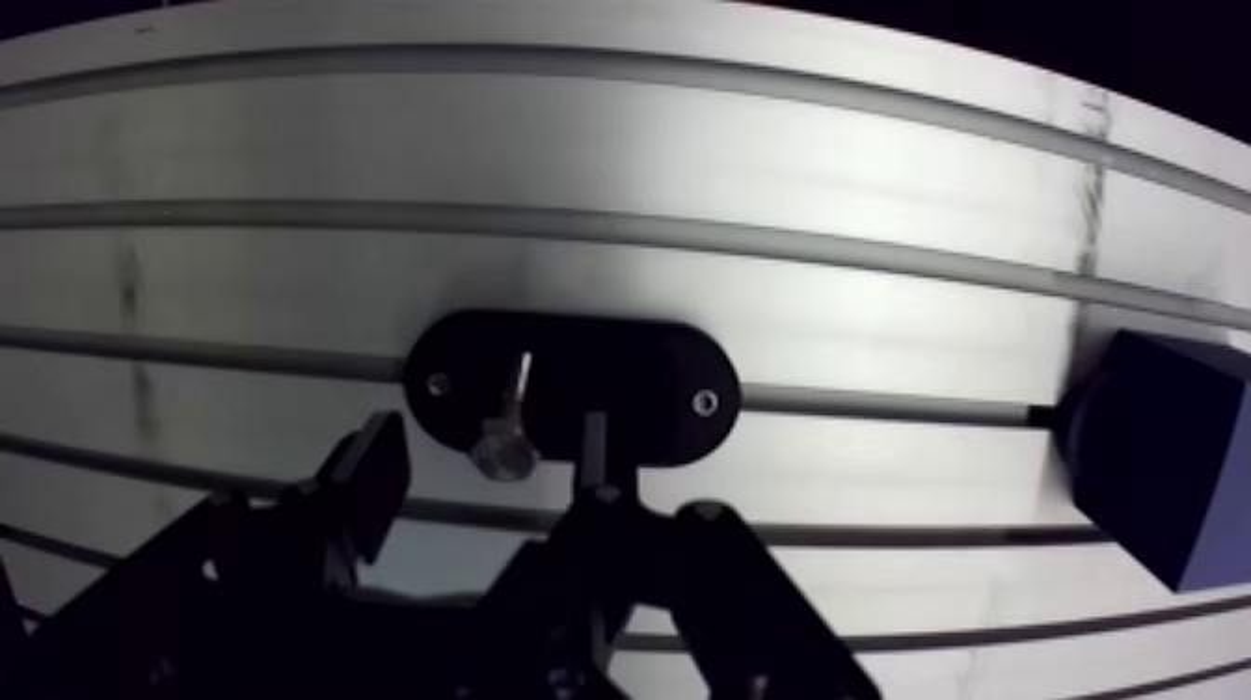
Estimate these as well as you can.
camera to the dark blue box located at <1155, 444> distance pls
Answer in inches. 7.6
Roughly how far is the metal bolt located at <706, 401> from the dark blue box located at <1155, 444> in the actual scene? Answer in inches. 6.3
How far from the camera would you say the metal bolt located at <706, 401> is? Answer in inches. 8.7
